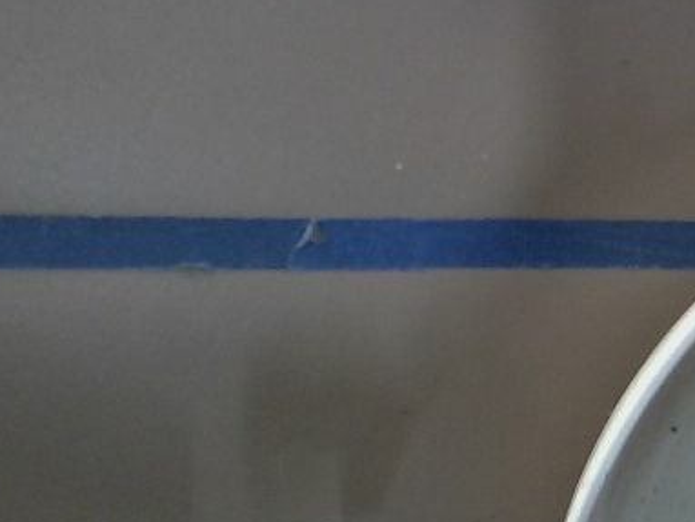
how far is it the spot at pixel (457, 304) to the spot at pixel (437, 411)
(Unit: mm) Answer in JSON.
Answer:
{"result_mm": 22}
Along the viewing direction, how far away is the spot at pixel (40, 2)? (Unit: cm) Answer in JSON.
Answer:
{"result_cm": 15.0}
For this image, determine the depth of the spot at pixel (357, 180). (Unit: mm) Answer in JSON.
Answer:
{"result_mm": 158}
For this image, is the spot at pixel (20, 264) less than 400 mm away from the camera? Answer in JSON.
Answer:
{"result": true}
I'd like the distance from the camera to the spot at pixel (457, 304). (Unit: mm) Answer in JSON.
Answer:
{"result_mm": 163}
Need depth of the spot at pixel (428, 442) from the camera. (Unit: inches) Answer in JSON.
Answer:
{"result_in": 6.6}
